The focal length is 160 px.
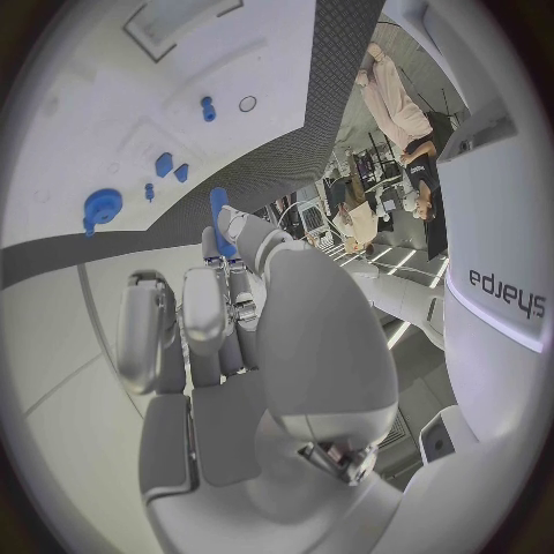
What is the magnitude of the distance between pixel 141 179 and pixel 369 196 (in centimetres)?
282.1

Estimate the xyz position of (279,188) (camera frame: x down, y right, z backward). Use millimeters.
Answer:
(-245, 30, -507)

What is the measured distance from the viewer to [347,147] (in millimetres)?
1755

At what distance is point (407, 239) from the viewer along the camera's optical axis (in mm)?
2743

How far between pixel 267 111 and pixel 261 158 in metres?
0.126

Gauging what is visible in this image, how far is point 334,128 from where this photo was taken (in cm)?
25.4

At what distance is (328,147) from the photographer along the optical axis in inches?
12.95

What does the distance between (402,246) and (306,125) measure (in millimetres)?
4313

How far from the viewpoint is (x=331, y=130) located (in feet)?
0.850

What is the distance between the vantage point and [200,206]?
1.152ft

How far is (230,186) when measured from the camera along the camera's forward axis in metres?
0.338

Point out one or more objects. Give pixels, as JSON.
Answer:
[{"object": "gear", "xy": [102, 208]}, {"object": "peg", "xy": [218, 199]}]

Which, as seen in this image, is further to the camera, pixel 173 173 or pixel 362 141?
pixel 362 141

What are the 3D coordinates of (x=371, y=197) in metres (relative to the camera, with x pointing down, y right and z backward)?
(-1.033, 1.644, -2.111)

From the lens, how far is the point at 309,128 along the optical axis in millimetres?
236

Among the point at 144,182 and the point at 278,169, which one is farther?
the point at 278,169

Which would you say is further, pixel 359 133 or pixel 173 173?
pixel 359 133

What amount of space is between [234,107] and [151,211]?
22.1 cm
